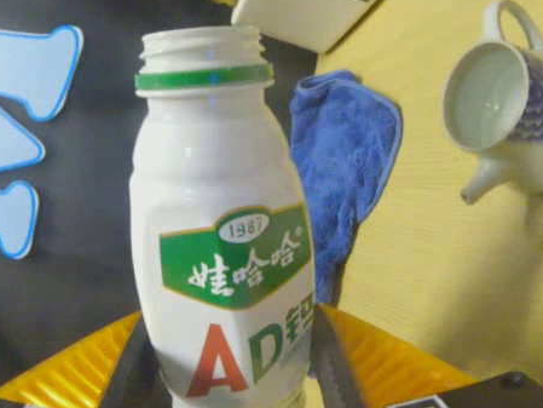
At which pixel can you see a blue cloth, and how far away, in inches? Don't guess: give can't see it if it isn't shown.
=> (x=344, y=156), 16.4 inches
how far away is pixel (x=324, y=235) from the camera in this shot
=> Approximately 15.9 inches.
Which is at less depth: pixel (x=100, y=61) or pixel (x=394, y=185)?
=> Pixel (x=394, y=185), by the look of it.
